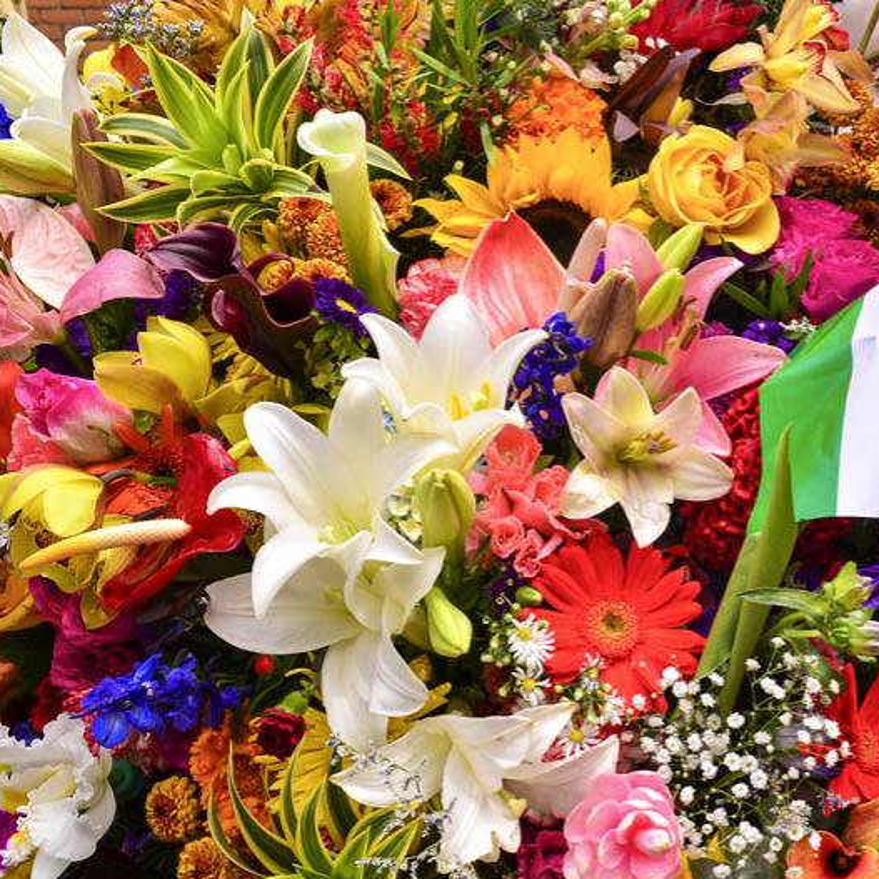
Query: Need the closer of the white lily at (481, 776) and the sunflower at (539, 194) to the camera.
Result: The white lily.
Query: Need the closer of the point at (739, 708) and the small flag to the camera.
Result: The small flag.
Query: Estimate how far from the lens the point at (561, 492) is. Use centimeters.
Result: Approx. 85.4 centimetres.
